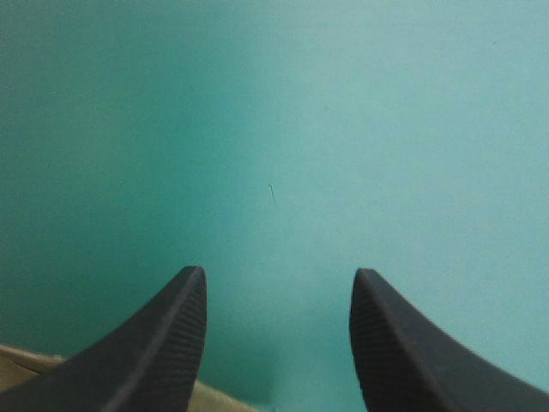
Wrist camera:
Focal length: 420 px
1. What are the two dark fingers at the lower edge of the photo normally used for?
Gripping and holding objects
2. Say the depth of pixel (x=520, y=158). A rough figure will do.
345 mm
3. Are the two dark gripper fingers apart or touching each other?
The two gripper fingers are apart.
4. Give the depth of the point at (x=21, y=365) relative to the camera. A rough figure will do.
353 mm
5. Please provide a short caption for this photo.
Open gripper before a plain teal surface
